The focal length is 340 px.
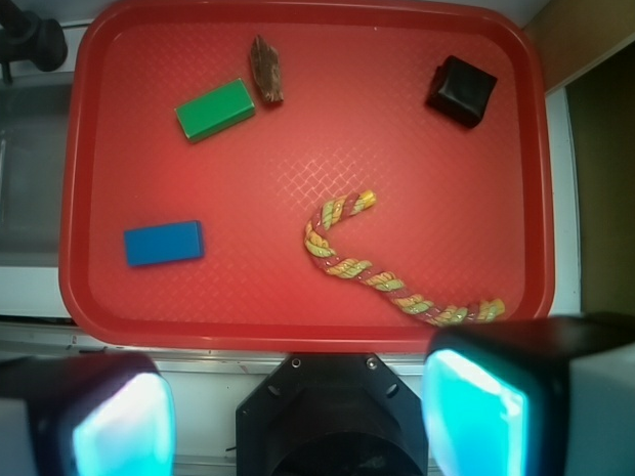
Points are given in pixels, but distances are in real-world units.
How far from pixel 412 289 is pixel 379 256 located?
3.7 cm

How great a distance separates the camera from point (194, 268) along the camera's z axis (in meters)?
0.26

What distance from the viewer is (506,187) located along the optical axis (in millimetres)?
287

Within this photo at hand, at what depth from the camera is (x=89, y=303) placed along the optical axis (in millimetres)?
254

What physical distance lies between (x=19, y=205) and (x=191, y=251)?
16.6cm

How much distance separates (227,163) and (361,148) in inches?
4.31

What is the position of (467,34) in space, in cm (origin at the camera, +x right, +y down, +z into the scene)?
(13.5, -18.2, 29.5)

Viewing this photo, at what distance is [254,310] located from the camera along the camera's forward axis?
0.26 m

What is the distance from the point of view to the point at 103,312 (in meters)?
0.26

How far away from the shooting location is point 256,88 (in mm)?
278

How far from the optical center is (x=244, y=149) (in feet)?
0.90

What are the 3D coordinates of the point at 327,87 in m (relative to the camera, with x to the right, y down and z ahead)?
(0.008, -0.126, 0.281)

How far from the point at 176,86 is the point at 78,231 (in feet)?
0.47

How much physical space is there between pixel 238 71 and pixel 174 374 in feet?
0.83

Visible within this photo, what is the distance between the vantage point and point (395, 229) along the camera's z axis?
276 mm

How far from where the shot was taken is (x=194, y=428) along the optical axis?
257mm

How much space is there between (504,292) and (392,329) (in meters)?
0.10

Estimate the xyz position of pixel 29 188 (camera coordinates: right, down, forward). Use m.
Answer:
(-0.251, -0.043, 0.267)
